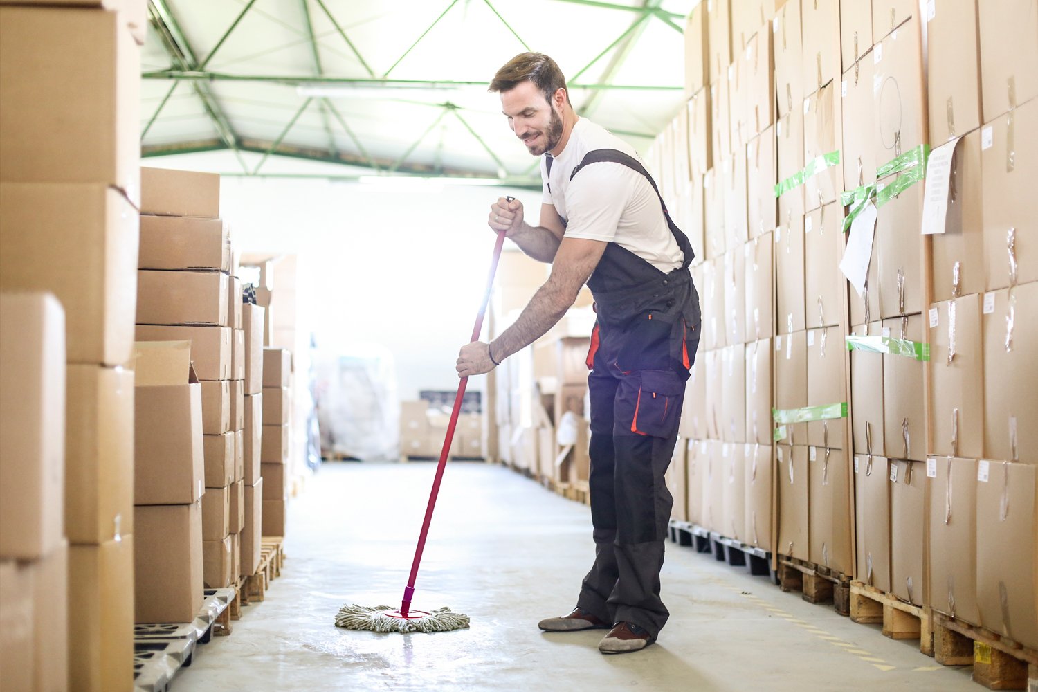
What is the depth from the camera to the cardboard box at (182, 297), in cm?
334.8
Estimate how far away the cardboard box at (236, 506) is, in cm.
370.7
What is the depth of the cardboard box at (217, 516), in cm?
341.2
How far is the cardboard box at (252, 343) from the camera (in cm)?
403.9
